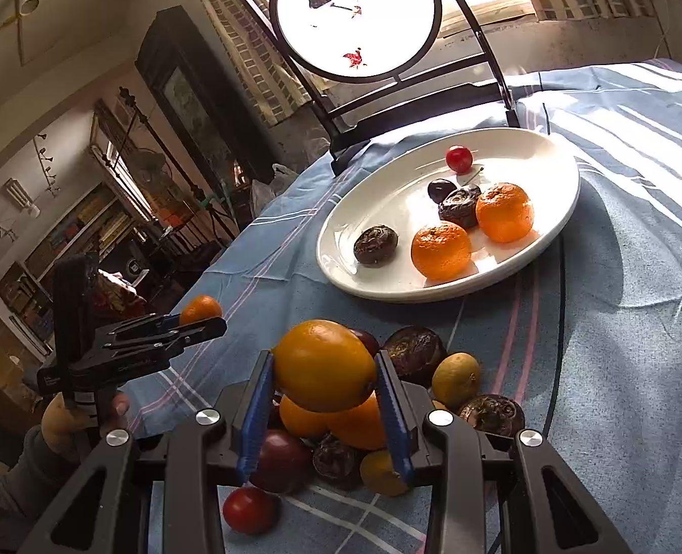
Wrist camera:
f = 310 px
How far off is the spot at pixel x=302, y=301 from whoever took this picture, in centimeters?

29.5 cm

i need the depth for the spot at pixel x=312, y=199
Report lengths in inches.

20.8 in

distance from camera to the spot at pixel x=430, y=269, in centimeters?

20.8 cm

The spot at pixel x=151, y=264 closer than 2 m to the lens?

no

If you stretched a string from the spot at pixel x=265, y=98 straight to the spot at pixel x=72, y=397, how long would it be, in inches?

52.0 in

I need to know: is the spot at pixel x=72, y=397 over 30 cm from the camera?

no

